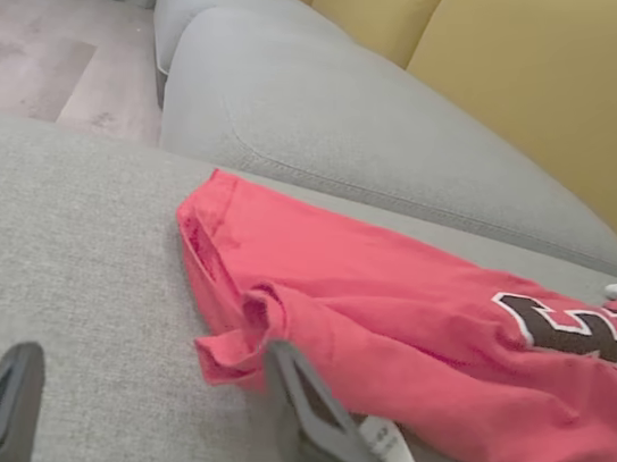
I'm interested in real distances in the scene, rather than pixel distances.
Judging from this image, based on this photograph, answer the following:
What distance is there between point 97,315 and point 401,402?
0.367ft

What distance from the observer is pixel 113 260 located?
0.229 metres

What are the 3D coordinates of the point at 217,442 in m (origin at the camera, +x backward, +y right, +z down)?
(-0.166, -0.027, 0.066)

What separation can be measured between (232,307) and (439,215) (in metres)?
0.505

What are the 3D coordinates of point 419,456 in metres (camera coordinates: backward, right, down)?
(-0.205, 0.039, 0.080)

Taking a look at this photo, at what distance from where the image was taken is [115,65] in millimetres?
2004

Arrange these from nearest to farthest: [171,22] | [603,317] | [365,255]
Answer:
[603,317], [365,255], [171,22]

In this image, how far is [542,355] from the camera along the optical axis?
246mm

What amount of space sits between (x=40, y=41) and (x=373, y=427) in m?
2.112

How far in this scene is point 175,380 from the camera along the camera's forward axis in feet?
0.594

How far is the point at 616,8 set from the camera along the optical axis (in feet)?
3.564

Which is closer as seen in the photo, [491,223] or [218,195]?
[218,195]

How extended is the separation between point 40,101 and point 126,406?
4.816 feet

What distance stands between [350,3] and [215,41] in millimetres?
1227

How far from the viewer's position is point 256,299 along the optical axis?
202mm

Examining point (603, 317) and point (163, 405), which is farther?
point (603, 317)

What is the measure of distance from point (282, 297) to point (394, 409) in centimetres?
5.4

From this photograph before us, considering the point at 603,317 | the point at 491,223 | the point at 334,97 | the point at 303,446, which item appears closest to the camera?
the point at 303,446

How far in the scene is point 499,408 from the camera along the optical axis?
0.699 feet

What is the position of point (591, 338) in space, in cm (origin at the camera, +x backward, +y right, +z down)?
(-26.6, 11.6, 4.7)

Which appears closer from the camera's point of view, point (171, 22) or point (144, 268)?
point (144, 268)

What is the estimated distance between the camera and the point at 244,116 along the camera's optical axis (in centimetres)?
68.7

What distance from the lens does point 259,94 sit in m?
0.749
